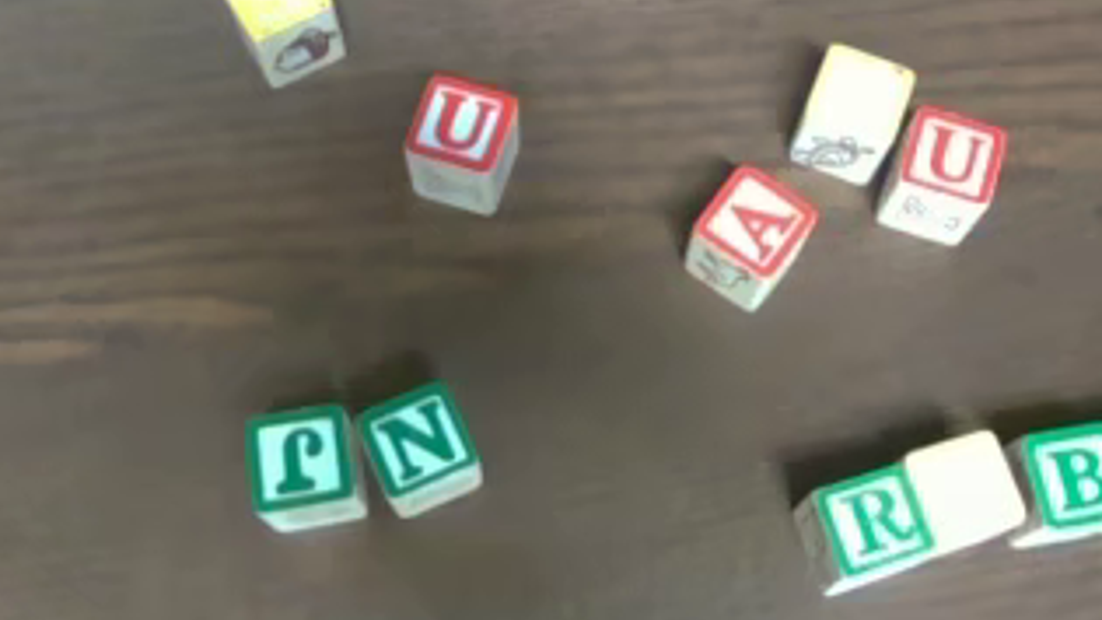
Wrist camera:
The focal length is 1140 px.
Input: Packing a shelf left to right in the order shown in the photo, does the green-lettered block at (425,453) go in after or before the pale block at (858,99)? Format: JSON
Output: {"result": "before"}
Input: If the picture were flipped upside down, would the pale block at (858,99) be below the green-lettered block at (425,453)? Format: JSON
Output: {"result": "yes"}
Input: To widen the gap between the green-lettered block at (425,453) and the pale block at (858,99) by moving only the pale block at (858,99), should it be shoved left or right in the image? Format: JSON
Output: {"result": "right"}
